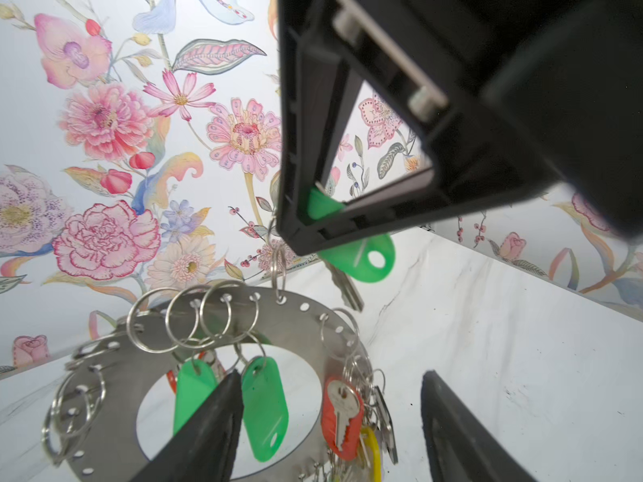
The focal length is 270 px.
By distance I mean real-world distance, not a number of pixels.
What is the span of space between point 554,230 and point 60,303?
3.091 feet

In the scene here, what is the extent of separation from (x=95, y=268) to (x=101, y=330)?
0.12 metres

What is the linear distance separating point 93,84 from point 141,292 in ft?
1.12

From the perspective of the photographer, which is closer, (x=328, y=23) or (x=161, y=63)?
(x=328, y=23)

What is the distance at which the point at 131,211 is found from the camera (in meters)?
0.50

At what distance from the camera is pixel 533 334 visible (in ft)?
1.30

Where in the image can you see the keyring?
(117, 400)

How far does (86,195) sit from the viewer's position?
46.4cm

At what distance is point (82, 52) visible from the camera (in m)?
0.41

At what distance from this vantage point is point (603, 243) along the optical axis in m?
0.47

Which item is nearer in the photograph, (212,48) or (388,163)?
(212,48)

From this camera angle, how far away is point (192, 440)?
6.8cm

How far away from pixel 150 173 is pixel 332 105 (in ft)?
1.70

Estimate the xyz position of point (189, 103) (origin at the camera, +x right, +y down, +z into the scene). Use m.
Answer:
(-0.232, -0.228, 0.484)

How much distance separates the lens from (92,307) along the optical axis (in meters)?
0.52

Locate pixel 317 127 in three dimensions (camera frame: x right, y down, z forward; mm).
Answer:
(-1, -31, 79)

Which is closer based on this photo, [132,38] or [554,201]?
[132,38]

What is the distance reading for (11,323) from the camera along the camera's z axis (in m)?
0.48
